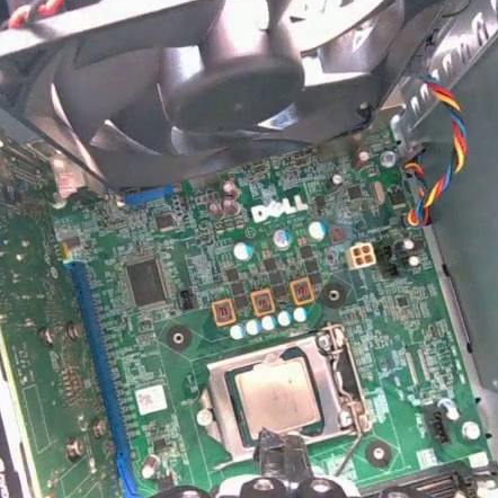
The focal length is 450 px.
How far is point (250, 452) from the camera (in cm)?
20.0
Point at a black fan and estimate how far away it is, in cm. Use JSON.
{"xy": [160, 89], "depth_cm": 11.2}
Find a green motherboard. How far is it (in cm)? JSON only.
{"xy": [215, 269], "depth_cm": 21.2}
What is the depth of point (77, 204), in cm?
21.2
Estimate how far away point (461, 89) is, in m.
0.166
